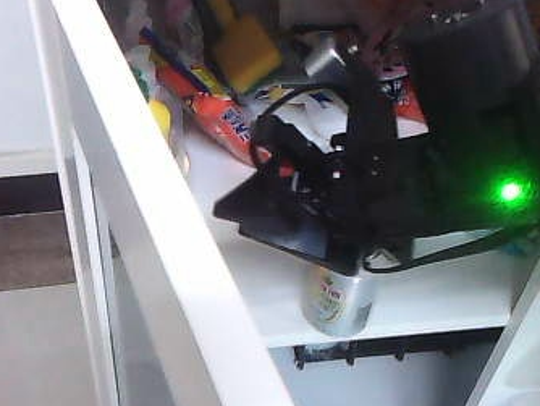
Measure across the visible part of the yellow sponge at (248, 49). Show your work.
Physical size ≈ 7.5 cm
Edge pixels: (221, 70), (268, 35)
Apparent size = √((268 - 221)² + (70 - 35)²) = 59 px
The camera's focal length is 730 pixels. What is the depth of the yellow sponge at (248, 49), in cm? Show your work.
Distance from the camera = focal length × physical size / apparent size = 730 × 7.5 / 59 = 92.8 cm
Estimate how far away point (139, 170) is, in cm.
25.1
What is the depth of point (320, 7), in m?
1.046
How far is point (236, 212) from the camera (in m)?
0.461
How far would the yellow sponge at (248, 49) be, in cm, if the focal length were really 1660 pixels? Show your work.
Distance from the camera = focal length × physical size / apparent size = 1660 × 7.5 / 59 = 211.0 cm
